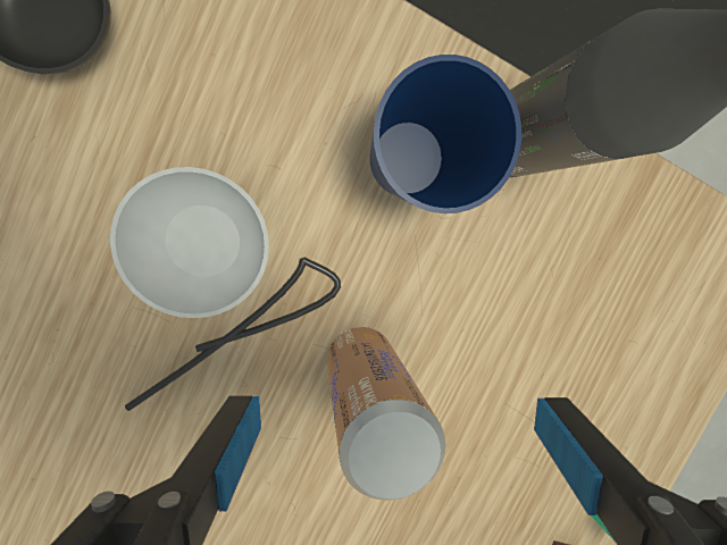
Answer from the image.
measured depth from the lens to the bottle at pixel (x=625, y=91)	6.7 inches
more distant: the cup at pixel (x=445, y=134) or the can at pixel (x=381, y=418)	the cup
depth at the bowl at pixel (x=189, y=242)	11.4 inches
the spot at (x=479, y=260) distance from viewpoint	12.9 inches
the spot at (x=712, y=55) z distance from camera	5.7 inches
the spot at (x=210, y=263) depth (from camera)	11.6 inches
